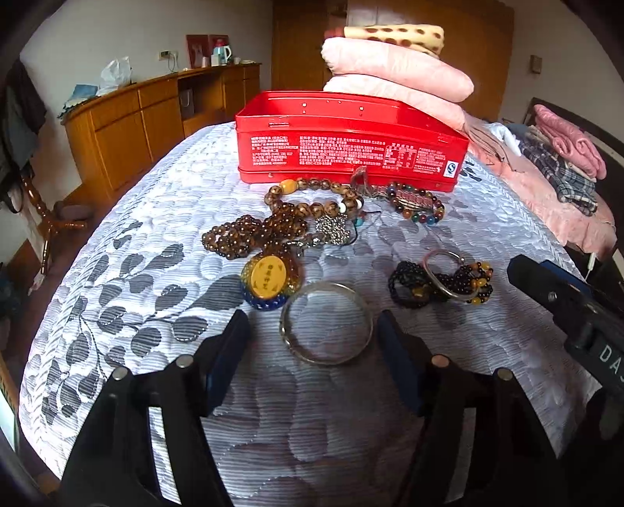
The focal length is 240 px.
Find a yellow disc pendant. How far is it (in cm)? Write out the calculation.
Position in the image: (269, 273)
Edge pixels: (252, 270), (284, 284)
Span in the image = sqrt((284 - 252)^2 + (284 - 270)^2) = 35 px
Physical span ≈ 2.0 cm
Distance from the camera = focal length * physical span / span in the image = 240 * 2.0 / 35 = 13.7 cm
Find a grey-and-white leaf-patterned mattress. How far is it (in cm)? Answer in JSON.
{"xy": [297, 433], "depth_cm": 8.1}
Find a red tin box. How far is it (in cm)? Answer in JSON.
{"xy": [291, 134], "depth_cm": 19.0}
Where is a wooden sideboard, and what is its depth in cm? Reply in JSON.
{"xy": [137, 122], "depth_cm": 102.0}
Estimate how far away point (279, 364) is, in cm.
10.4
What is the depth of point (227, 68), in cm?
162.2
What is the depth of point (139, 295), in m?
0.122
